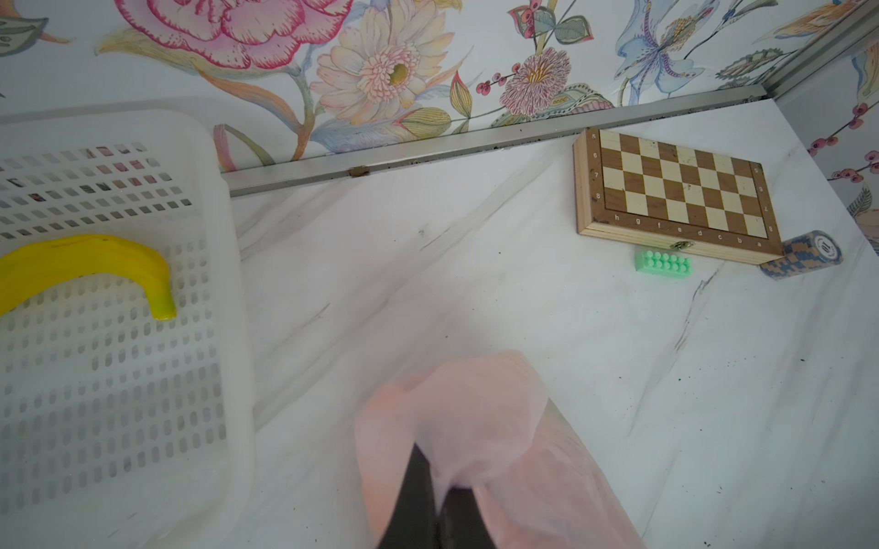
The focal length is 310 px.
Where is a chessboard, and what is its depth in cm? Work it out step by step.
Location: (660, 195)
Edges: (576, 179), (773, 213)
Size in pixels = √((773 - 576)² + (213 - 179)²) = 200 px
True size ≈ 24.5 cm
Depth = focal length · true size / size in pixels = 310 · 24.5 / 200 = 38.0 cm
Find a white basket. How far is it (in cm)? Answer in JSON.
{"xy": [129, 462], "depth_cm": 23.7}
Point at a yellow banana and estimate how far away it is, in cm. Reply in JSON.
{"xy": [108, 250], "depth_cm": 24.8}
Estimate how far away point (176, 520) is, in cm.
23.3
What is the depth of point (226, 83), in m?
0.261
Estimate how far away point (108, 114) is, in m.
0.215
